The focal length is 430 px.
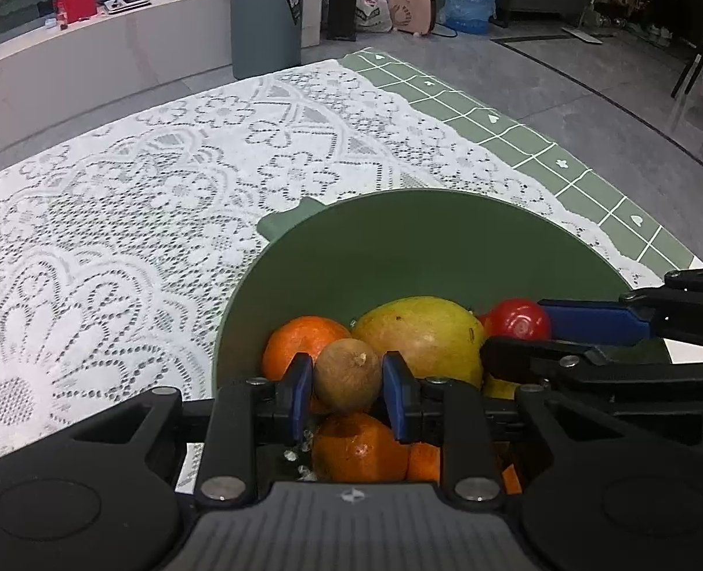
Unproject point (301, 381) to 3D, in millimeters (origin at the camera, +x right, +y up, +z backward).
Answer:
(-14, -28, -122)

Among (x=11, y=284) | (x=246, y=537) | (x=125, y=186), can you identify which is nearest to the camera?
(x=246, y=537)

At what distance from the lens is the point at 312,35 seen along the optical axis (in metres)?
1.543

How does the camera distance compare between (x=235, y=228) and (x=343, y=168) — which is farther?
(x=343, y=168)

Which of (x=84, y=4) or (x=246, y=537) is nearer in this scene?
(x=246, y=537)

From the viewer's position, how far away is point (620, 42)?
2.675 metres

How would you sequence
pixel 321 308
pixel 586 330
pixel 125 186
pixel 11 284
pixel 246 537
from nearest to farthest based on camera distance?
pixel 246 537 → pixel 586 330 → pixel 321 308 → pixel 11 284 → pixel 125 186

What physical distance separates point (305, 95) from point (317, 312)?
0.323 meters

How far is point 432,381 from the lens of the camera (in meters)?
0.113

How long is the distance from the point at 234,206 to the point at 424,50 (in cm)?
174.1

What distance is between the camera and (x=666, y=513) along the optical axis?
46 millimetres

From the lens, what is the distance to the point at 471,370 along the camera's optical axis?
0.187 m

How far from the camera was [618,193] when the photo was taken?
1.253ft

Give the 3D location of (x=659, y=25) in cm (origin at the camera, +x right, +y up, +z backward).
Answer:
(341.9, 279.4, -319.9)

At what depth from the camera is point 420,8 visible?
5.624 feet

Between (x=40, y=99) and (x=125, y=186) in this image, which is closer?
(x=125, y=186)

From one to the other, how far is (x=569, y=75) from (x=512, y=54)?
31.2cm

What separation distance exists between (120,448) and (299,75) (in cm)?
50.0

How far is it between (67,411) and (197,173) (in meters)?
0.222

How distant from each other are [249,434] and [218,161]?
32.2cm

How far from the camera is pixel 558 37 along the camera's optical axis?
224.7 centimetres

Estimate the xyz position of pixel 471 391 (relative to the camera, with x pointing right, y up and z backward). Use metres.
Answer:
(0.028, -0.025, -0.098)

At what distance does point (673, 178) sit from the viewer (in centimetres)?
125.5
